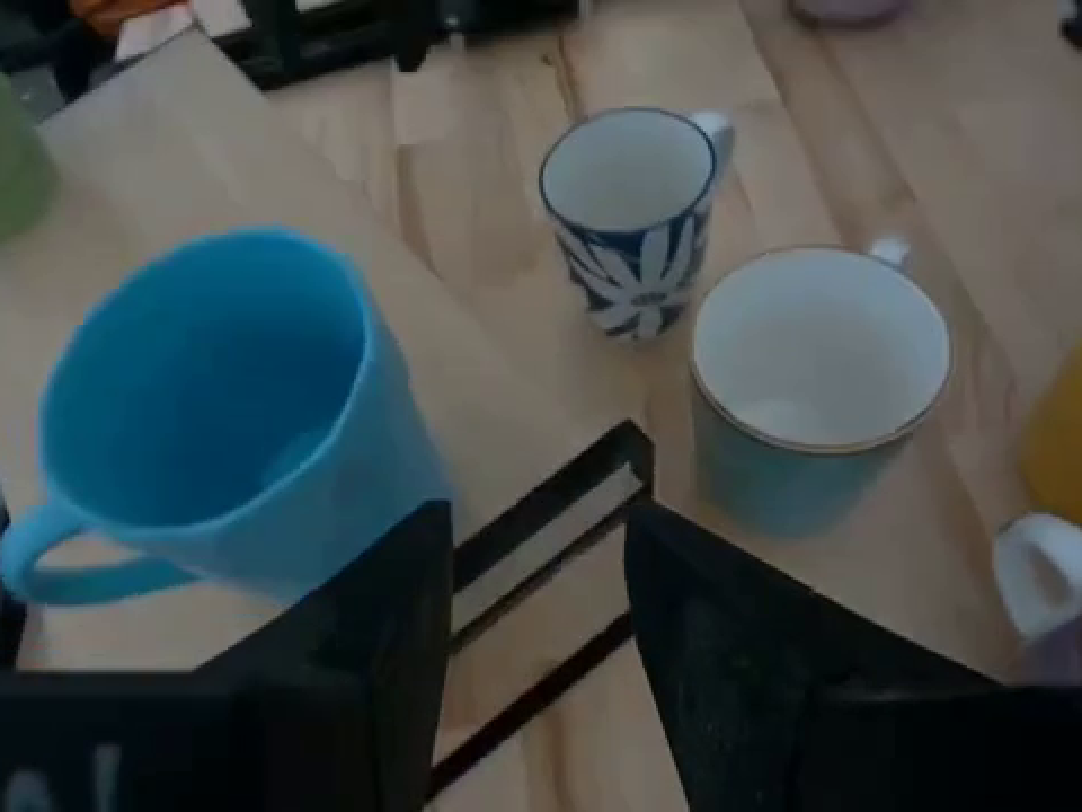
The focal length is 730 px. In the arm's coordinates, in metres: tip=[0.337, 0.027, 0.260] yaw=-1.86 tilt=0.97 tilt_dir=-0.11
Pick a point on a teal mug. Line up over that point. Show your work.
Teal mug: at (823, 339)
Going straight down, the gripper lands at: (660, 778)
Gap right in the image ~ 0.086 m
Gap up in the image ~ 0.133 m
Image right, in the arm's axes = (cos(yaw), sin(yaw)) = (cos(-1.86), sin(-1.86)) = (-0.285, -0.958)
Image up, in the arm's axes = (-sin(yaw), cos(yaw)) = (0.958, -0.285)
Move = gap right * image right + gap up * image up = 0.086 * (-0.285, -0.958) + 0.133 * (0.958, -0.285) = (0.103, -0.120) m
New position = tip + move = (0.337, 0.027) + (0.103, -0.120) = (0.440, -0.093) m
Distance to move = sqrt(0.103**2 + (-0.120)**2) = 0.158 m
Already lined up (within 0.02 m)? 0.158 >= 0.02, so no
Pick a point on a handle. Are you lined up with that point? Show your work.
Handle: at (1044, 542)
Going straight down, the gripper lands at: (660, 778)
Gap right in the image ~ 0.148 m
Gap up in the image ~ 0.061 m
Image right, in the arm's axes = (cos(yaw), sin(yaw)) = (cos(-1.86), sin(-1.86)) = (-0.285, -0.958)
Image up, in the arm's axes = (-sin(yaw), cos(yaw)) = (0.958, -0.285)
Move = gap right * image right + gap up * image up = 0.148 * (-0.285, -0.958) + 0.061 * (0.958, -0.285) = (0.016, -0.159) m
New position = tip + move = (0.337, 0.027) + (0.016, -0.159) = (0.353, -0.132) m
Distance to move = sqrt(0.016**2 + (-0.159)**2) = 0.160 m
Lined up (within 0.02 m)? 0.160 >= 0.02, so no
